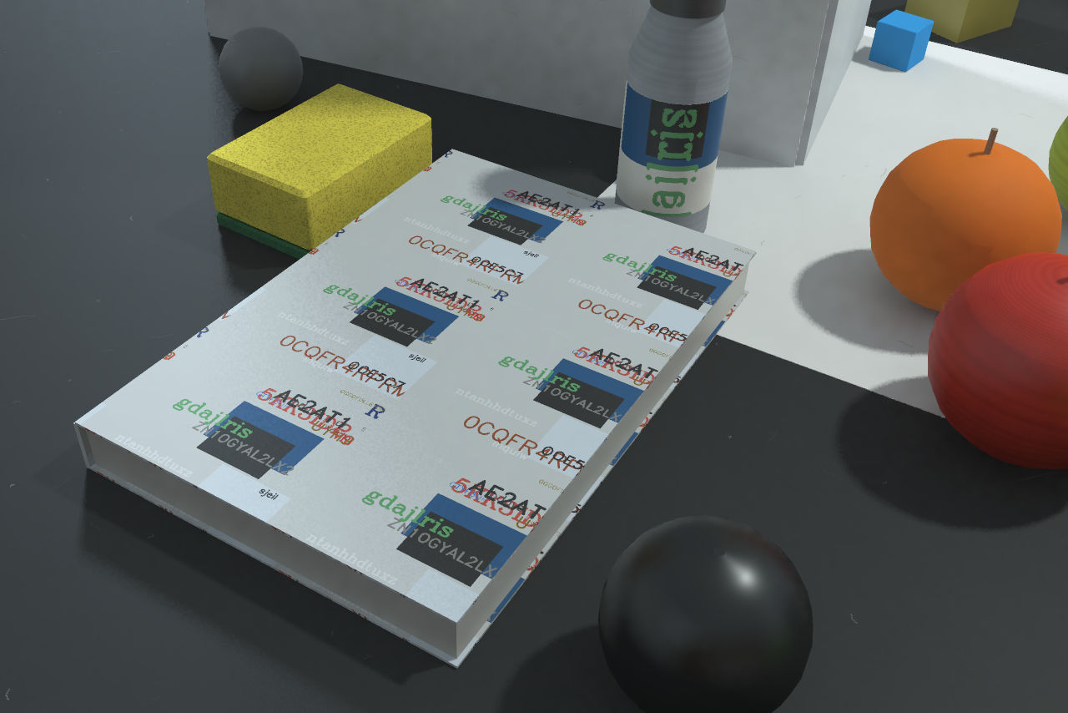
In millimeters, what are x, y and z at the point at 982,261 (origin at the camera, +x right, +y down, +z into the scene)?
(168, -35, 421)

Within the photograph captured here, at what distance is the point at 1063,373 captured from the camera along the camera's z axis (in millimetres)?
349

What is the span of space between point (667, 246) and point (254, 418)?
18.1cm

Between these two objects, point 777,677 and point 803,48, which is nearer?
point 777,677

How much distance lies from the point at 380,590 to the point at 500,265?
0.520 feet

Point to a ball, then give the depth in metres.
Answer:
[260,68], 0.548 metres

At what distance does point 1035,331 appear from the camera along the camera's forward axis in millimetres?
353

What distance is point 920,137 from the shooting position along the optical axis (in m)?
0.581

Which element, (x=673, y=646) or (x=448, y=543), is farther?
(x=448, y=543)

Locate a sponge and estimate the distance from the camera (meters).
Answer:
(317, 168), 0.466 meters

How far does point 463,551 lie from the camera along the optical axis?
32.7 centimetres

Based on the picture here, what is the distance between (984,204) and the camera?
418 millimetres

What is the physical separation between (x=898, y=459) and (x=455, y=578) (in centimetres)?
17.0

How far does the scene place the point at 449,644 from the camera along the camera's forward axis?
0.320 m

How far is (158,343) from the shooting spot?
429 millimetres

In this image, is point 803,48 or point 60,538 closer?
point 60,538

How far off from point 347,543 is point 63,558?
93mm

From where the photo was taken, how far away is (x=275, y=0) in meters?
0.612

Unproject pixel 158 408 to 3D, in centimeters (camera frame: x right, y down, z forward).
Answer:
(-12.3, 1.7, 36.9)
